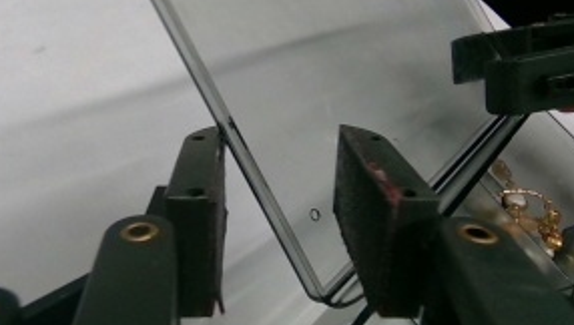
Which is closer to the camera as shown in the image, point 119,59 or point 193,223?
point 193,223

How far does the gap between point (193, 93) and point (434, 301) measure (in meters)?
0.127

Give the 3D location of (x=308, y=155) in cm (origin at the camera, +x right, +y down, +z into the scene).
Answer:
(0.8, -0.3, 18.2)

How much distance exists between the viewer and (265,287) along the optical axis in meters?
0.144

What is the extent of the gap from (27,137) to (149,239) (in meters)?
0.087

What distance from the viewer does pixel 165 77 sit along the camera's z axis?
168 mm

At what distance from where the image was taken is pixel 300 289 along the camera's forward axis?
0.150 metres

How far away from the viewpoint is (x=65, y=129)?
134mm

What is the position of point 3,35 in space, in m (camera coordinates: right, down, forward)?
(-0.099, -0.044, 0.139)

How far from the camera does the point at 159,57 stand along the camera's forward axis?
172 millimetres

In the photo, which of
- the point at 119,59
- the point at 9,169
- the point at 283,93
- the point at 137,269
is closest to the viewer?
the point at 137,269

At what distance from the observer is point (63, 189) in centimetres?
12.4

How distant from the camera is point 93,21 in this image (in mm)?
164

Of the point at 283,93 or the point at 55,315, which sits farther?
the point at 283,93

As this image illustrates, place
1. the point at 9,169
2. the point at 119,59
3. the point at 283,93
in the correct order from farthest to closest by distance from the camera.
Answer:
1. the point at 283,93
2. the point at 119,59
3. the point at 9,169

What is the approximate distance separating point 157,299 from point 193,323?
7.8 cm

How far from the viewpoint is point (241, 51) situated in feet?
0.640

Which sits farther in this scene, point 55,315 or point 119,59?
point 119,59

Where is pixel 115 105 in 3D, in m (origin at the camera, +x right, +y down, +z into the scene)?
(-0.061, -0.020, 0.149)

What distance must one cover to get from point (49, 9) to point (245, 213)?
0.108 metres

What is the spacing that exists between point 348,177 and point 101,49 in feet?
0.378

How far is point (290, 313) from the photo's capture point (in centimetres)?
14.4

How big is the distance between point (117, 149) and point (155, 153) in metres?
0.013
